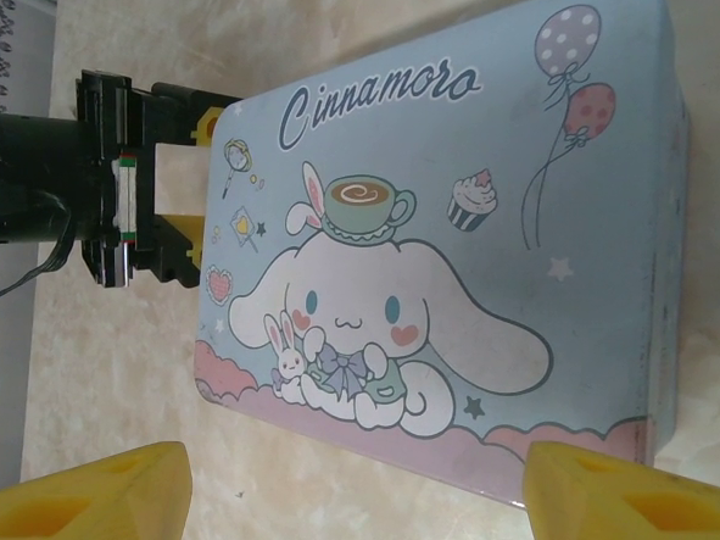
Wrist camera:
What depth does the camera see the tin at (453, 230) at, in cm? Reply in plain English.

It's 13.3 centimeters away.

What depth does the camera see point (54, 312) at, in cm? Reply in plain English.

It's 53.9 centimeters away.

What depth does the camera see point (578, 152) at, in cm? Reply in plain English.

It's 11.3 centimeters away.

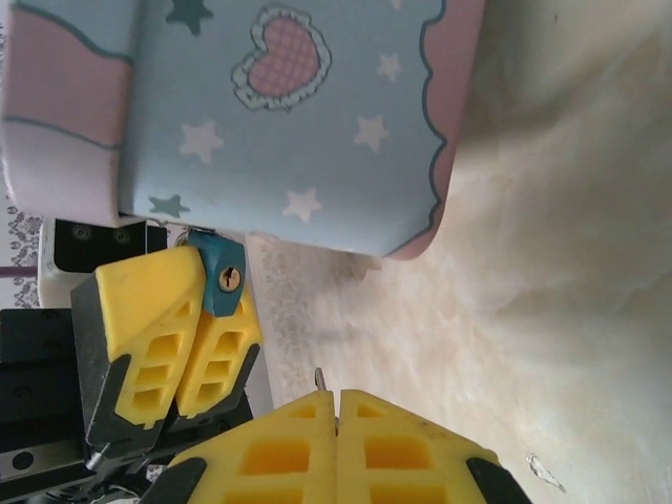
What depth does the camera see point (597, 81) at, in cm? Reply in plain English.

It's 8.2 centimeters away.

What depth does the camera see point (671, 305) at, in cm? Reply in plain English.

It's 7.5 centimeters away.

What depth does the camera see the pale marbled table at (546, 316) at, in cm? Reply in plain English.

It's 10.4 centimeters away.

